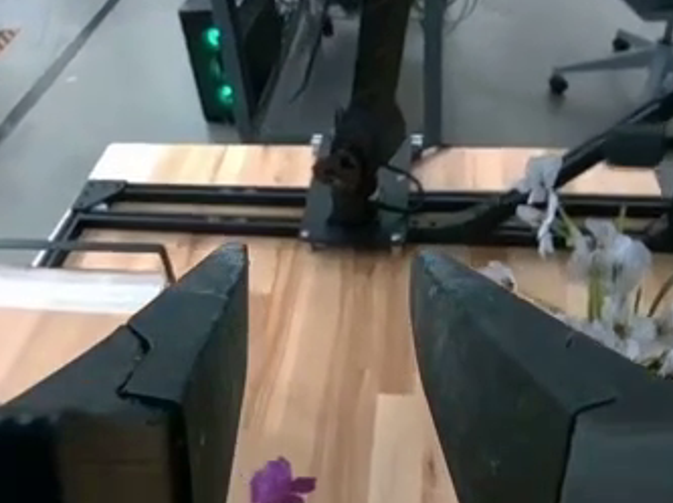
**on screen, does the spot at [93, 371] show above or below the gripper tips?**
below

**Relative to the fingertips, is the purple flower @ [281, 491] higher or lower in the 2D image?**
lower

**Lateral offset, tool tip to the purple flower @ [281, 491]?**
0.9 cm left

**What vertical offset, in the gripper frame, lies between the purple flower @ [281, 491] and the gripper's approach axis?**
20.8 cm down

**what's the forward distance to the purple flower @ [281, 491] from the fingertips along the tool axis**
15.3 cm

